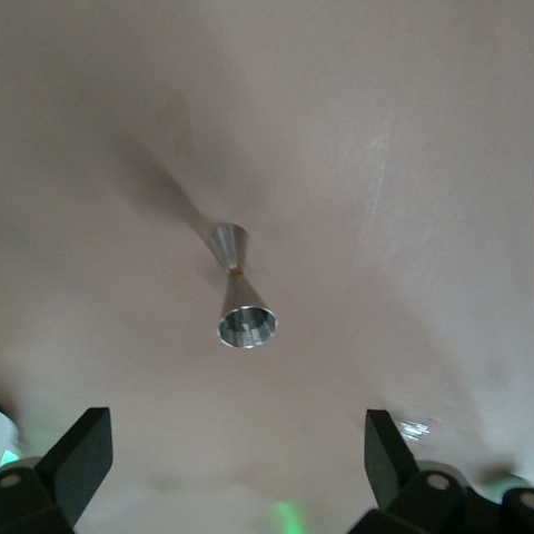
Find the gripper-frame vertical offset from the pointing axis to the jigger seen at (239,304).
up by 0.023 m
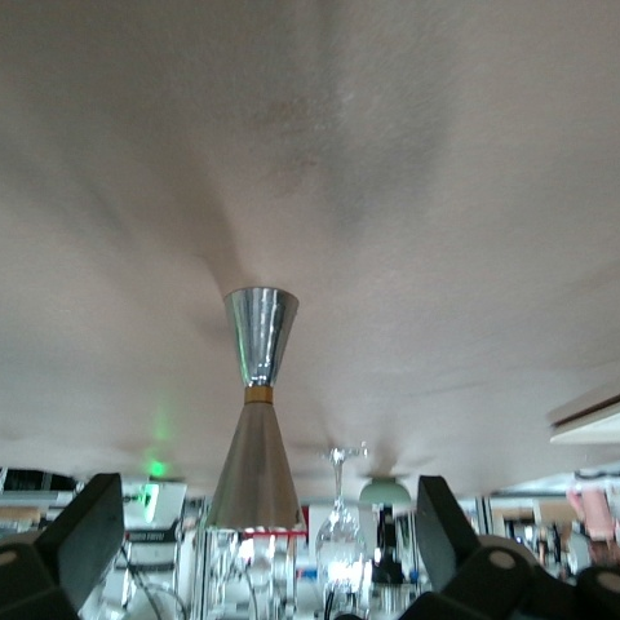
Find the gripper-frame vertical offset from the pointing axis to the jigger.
up by 0.006 m
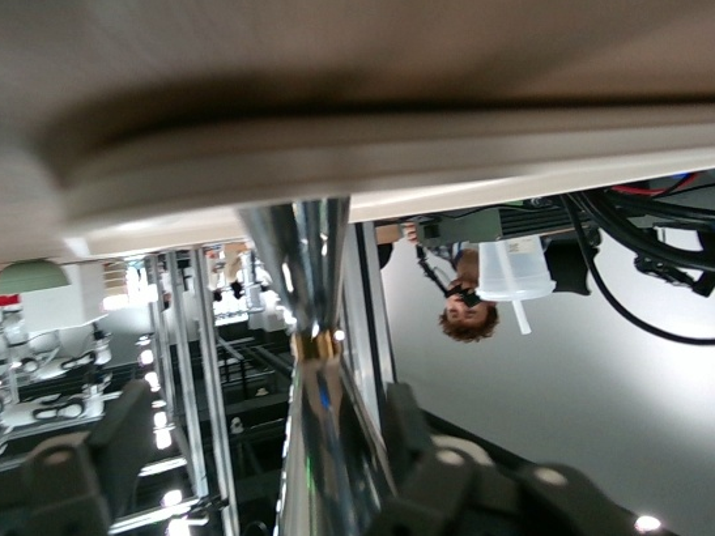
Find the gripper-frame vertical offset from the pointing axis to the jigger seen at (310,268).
up by 0.058 m
